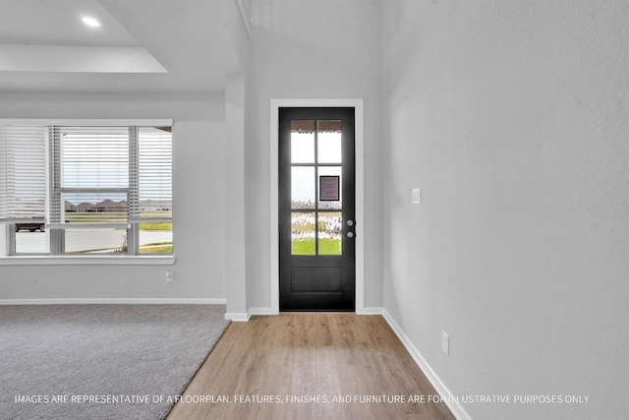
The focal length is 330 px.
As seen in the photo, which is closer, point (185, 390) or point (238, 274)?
point (185, 390)

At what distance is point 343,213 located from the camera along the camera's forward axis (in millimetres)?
3613

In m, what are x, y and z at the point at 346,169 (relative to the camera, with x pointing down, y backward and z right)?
(-0.44, -3.60, 0.35)

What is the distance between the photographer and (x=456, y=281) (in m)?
1.82

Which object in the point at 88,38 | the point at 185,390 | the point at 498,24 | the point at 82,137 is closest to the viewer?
the point at 498,24

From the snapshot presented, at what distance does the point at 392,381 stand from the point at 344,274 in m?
1.51

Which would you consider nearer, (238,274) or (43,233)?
(238,274)

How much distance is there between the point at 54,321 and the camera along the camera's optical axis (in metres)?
3.32

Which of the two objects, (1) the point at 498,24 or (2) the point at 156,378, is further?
(2) the point at 156,378

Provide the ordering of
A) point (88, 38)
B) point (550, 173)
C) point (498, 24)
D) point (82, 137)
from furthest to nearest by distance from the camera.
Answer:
1. point (82, 137)
2. point (88, 38)
3. point (498, 24)
4. point (550, 173)

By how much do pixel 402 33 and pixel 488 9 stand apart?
1.46 m

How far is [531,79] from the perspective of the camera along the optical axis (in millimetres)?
1225

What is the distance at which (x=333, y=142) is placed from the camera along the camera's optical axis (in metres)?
3.60

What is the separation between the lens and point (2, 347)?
2.70 m

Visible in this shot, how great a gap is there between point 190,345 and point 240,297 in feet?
2.36

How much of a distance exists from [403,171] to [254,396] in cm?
201

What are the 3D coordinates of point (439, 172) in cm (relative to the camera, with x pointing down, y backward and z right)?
(-23, -205, 78)

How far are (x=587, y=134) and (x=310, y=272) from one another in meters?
2.90

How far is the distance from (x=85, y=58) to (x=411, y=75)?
10.5ft

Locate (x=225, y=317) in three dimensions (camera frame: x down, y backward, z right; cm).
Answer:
(108, -335, -90)

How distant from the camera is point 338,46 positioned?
3545mm

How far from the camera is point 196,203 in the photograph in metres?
3.88

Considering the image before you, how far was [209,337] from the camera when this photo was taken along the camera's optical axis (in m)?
2.88
